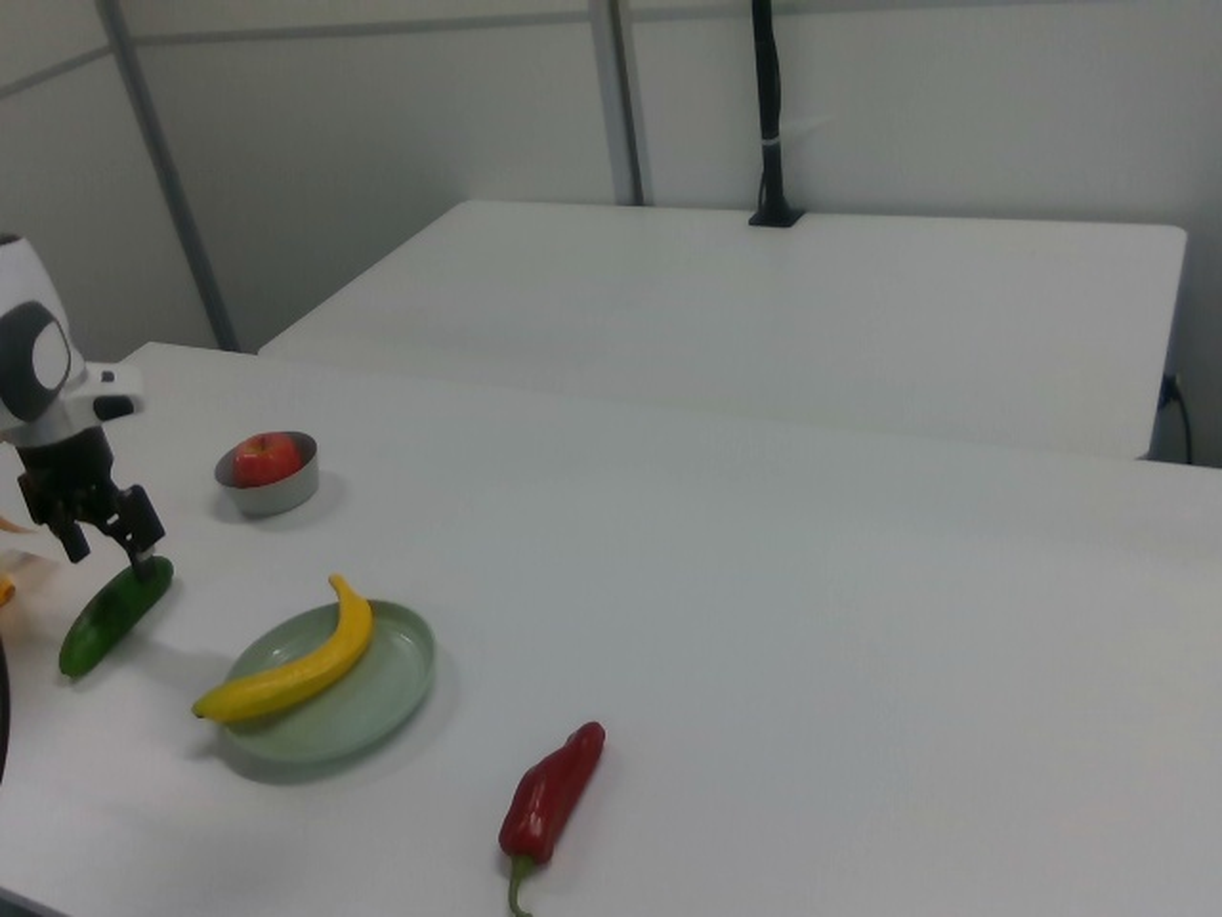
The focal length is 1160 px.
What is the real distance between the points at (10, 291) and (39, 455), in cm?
16.8
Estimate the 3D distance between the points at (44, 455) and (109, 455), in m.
0.06
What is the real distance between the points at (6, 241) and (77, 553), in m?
0.35
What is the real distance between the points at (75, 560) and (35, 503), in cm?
7.2
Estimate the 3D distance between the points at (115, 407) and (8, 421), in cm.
12.8
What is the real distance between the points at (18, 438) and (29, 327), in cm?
14.6
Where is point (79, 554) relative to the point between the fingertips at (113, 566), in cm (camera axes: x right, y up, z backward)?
-4.0, 1.0, -1.2
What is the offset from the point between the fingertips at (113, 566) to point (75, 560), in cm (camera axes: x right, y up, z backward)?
-4.3, 0.5, -0.9
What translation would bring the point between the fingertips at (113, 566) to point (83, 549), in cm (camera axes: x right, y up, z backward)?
-3.8, 1.6, -1.6
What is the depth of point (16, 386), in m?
0.91
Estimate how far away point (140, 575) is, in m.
1.13
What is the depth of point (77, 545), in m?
1.17
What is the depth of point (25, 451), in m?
1.05
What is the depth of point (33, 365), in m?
0.92
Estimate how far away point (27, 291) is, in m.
0.97
